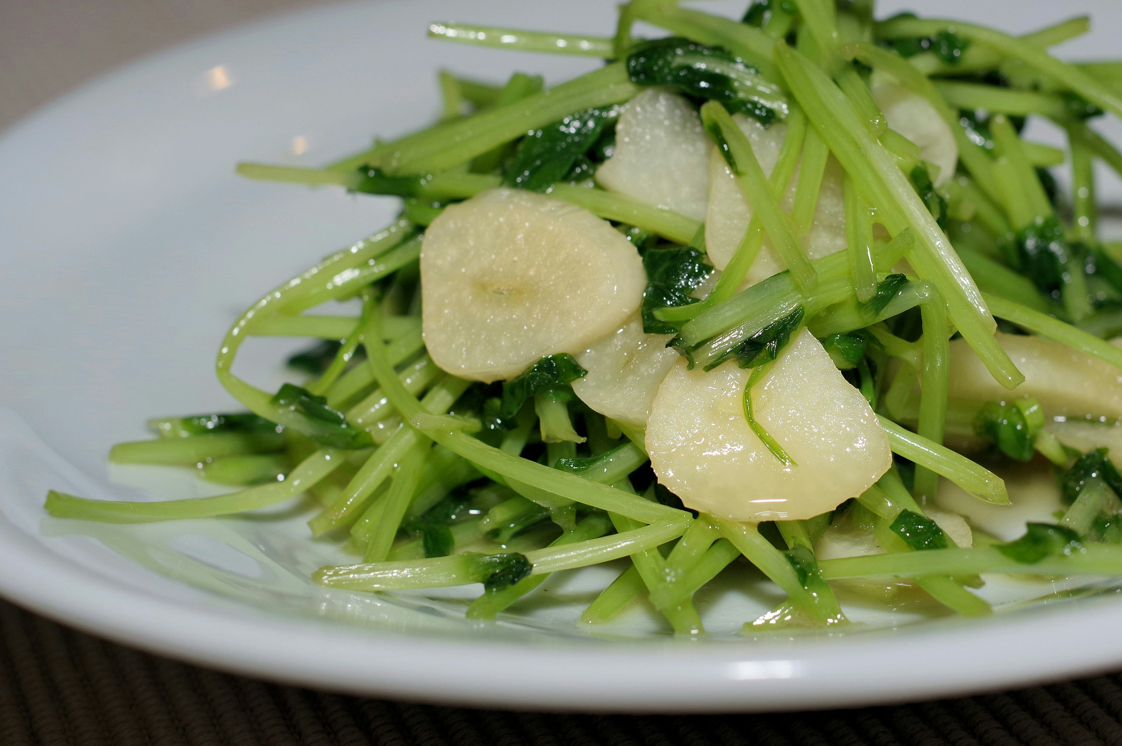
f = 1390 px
The green leafy vegetable seen at x=707, y=76 is at a depth of 0.13 meters.
The straight-line distance between the thin green stalk seen at x=897, y=207 and the pale yellow garlic chip seen at x=738, y=455 is 0.03 meters.
From the camera, pixel x=158, y=221 is more distant than the pale yellow garlic chip seen at x=738, y=455 by 0.05 meters.
The 3D distance between the green stem seen at x=201, y=505 and the green leafy vegetable seen at x=707, y=76 comes to 0.06 meters.
